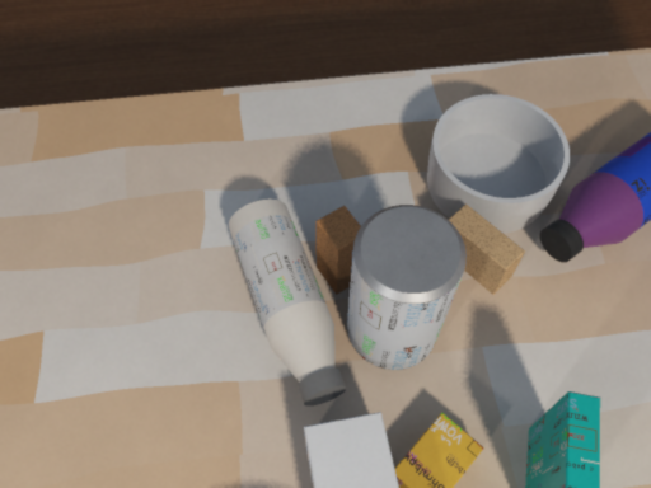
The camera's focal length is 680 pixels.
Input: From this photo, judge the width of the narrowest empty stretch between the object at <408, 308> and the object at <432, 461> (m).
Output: 0.040
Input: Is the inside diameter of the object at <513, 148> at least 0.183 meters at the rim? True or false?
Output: False.
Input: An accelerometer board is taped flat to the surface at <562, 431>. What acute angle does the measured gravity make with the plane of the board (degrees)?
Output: 2
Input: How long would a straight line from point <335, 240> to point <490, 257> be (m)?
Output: 0.115
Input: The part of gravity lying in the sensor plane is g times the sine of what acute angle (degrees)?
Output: 29
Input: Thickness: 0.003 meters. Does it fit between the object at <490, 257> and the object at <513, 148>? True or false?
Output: True.
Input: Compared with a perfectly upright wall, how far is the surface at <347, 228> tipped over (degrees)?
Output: 90
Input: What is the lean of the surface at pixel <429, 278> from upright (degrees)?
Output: 90
